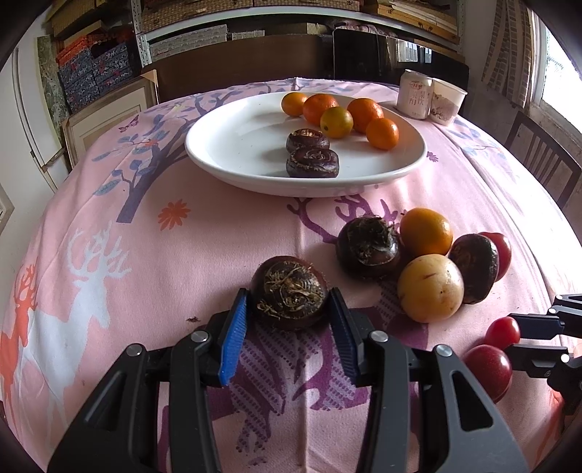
**If the true camera distance of the dark chestnut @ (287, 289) were mistakenly recorded as the distance of the yellow fruit @ (336, 123), would the recorded value for the yellow fruit @ (336, 123) be too low or too high?**
too low

**In a camera frame with z pointing forward, is the z-offset from the yellow fruit @ (336, 123) to the dark chestnut positive or negative?**
negative

